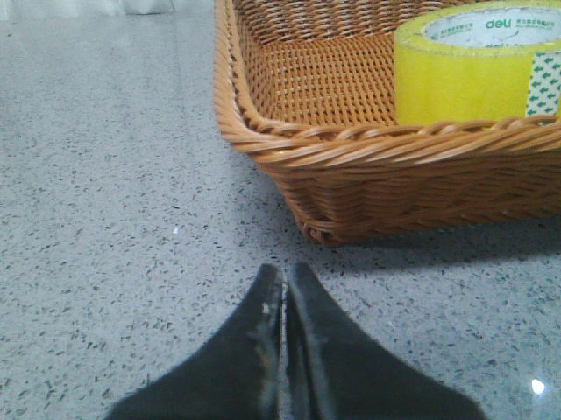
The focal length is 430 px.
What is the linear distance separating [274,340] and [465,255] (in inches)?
5.57

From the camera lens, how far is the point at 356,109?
0.30m

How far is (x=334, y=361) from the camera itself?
0.218 feet

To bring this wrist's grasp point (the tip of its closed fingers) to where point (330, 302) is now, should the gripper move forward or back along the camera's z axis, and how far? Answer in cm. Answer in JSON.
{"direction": "back", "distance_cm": 2.7}

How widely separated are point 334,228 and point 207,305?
6.1cm

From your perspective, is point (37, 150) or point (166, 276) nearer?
point (166, 276)

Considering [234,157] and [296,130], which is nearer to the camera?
[296,130]

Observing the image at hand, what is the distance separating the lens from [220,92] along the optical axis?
180mm

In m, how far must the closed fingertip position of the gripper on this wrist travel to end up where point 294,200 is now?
0.06

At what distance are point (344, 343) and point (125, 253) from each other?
0.15 metres

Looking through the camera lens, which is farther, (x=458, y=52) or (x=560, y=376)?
(x=458, y=52)

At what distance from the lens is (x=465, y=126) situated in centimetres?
14.2

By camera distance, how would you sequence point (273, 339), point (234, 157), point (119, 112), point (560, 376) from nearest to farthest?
point (273, 339) < point (560, 376) < point (234, 157) < point (119, 112)

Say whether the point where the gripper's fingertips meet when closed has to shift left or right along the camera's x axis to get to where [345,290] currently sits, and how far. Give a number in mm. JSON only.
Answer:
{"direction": "right", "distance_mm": 27}

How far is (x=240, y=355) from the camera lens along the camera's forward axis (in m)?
0.07

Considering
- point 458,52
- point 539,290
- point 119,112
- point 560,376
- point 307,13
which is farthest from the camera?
point 307,13

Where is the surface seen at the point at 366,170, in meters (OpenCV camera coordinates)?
(0.029, -0.007, 0.144)

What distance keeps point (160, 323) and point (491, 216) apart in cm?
14.8

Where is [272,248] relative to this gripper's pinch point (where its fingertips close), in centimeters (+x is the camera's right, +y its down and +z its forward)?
(-0.4, -0.8, 8.2)

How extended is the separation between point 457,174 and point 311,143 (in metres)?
0.06

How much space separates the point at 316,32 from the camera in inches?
16.57

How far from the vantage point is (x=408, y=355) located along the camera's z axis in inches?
5.93

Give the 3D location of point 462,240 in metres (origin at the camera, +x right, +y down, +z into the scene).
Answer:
(0.082, 0.022, 0.198)

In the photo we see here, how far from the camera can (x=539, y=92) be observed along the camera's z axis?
0.20 meters

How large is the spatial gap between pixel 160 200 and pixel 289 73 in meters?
0.18

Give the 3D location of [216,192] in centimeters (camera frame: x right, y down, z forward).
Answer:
(-3.5, 0.0, 23.5)

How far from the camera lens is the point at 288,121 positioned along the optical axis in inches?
11.36
